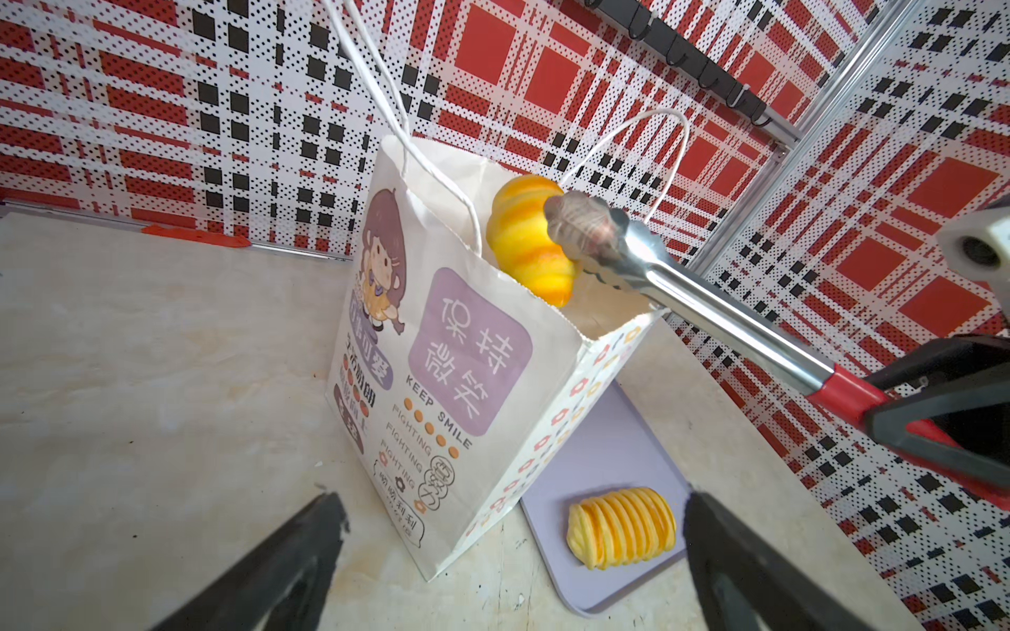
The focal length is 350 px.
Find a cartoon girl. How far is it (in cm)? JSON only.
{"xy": [384, 255], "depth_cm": 23.9}
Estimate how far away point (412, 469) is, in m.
0.274
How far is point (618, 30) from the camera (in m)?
0.527
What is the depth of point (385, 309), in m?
0.247
